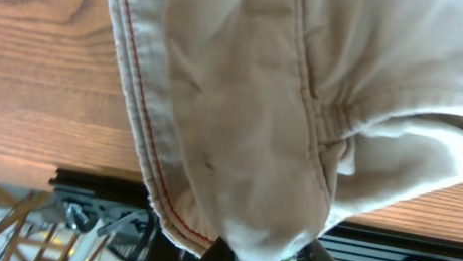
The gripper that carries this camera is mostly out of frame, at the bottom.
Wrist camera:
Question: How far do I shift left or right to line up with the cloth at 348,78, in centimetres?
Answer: Right: 4.5 centimetres.

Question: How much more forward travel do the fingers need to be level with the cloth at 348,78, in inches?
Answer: Approximately 4.5 inches.

